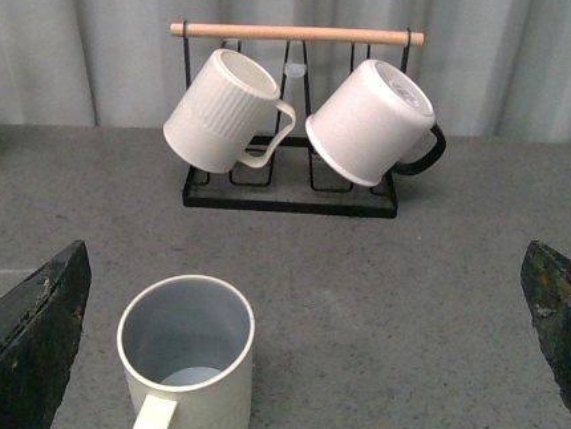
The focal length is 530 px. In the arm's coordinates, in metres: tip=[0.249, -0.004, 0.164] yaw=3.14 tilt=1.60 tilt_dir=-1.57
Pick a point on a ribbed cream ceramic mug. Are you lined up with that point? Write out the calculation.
Ribbed cream ceramic mug: at (186, 348)
Where the gripper would land if lowered straight down: below the image
Gap right in the image ≈ -0.054 m
Gap up in the image ≈ 0.185 m
Image right, in the arm's axes = (cos(yaw), sin(yaw)) = (cos(3.14), sin(3.14)) = (-1.000, 0.002)
Image up, in the arm's axes = (-sin(yaw), cos(yaw)) = (-0.002, -1.000)
Move = gap right × image right + gap up × image up = -0.054 × (-1.000, 0.002) + 0.185 × (-0.002, -1.000) = (0.054, -0.185) m
Goal = tip + move = (0.249, -0.004) + (0.054, -0.185) = (0.303, -0.189) m
Distance to move = √(0.054² + (-0.185)²) = 0.193 m
Lined up (within 0.02 m)? 0.193 ≥ 0.02, so no
